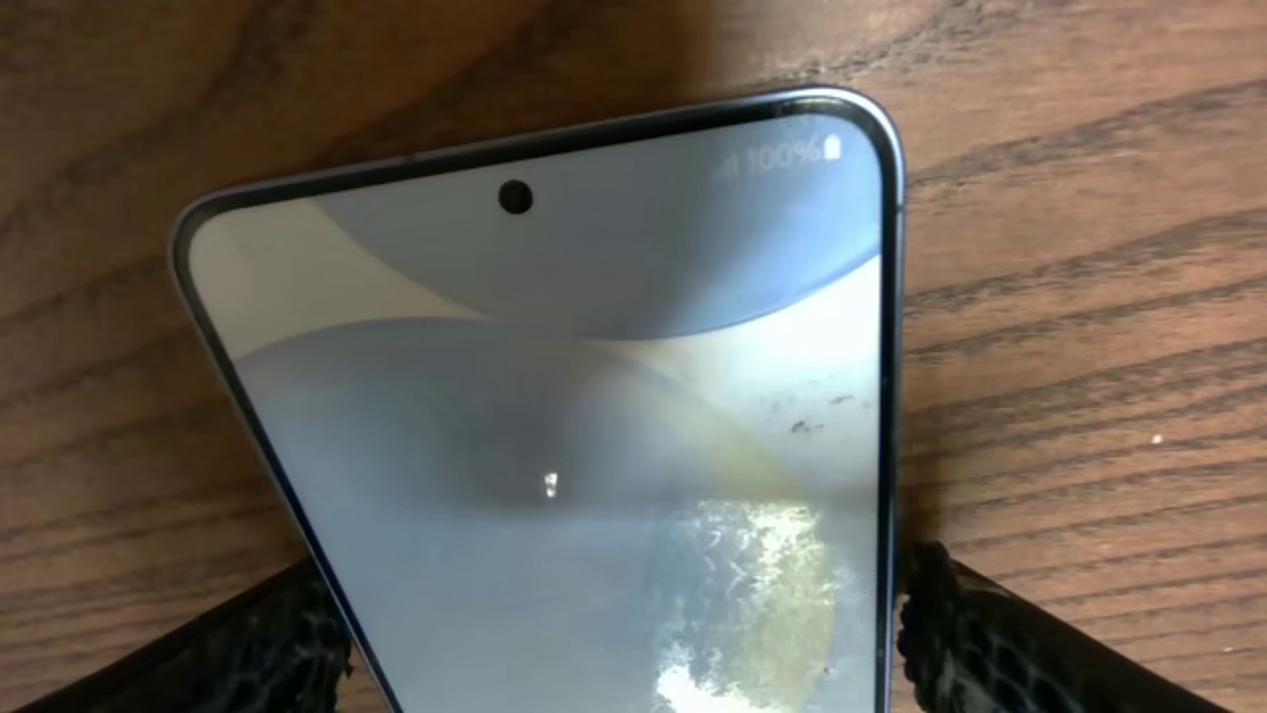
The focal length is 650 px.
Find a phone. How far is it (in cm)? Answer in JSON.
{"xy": [547, 327], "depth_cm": 7.5}
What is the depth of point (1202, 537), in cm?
9.7
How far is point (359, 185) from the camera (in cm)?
7.1
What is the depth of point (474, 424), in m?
0.08
